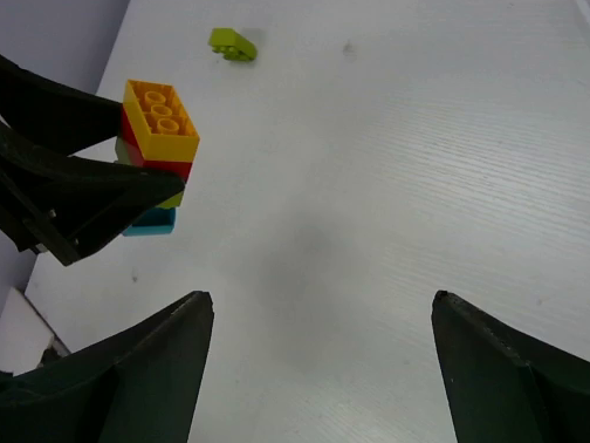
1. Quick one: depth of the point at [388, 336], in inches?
I'd estimate 12.9 in.
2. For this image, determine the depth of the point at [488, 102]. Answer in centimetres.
Close to 32.1 cm.
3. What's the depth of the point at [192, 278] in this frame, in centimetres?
Maybe 48.8 cm.
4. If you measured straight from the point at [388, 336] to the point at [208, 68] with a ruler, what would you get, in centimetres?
The distance is about 38.7 cm.
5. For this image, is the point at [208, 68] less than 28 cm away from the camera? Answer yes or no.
no
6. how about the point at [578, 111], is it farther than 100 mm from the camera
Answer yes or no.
yes
